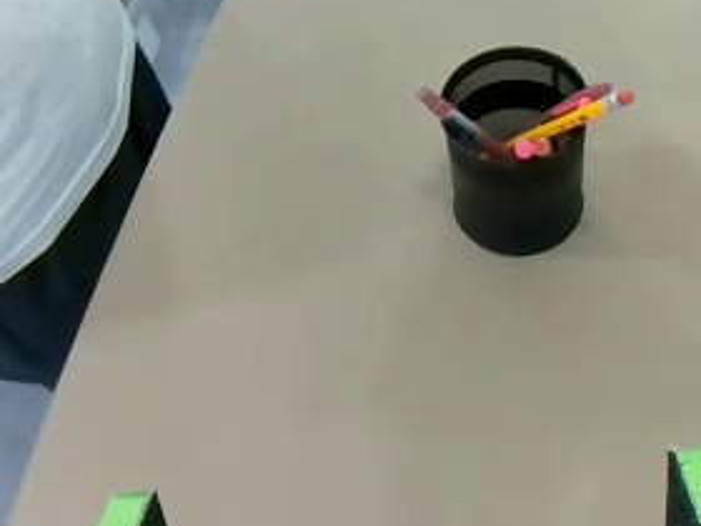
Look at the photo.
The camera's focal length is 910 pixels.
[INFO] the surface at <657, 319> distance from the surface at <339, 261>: 19.9 centimeters
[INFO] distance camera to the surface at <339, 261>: 57.2 centimeters
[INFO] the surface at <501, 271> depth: 55.0 centimeters
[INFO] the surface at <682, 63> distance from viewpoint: 59.9 centimeters
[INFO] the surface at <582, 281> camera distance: 53.7 centimeters
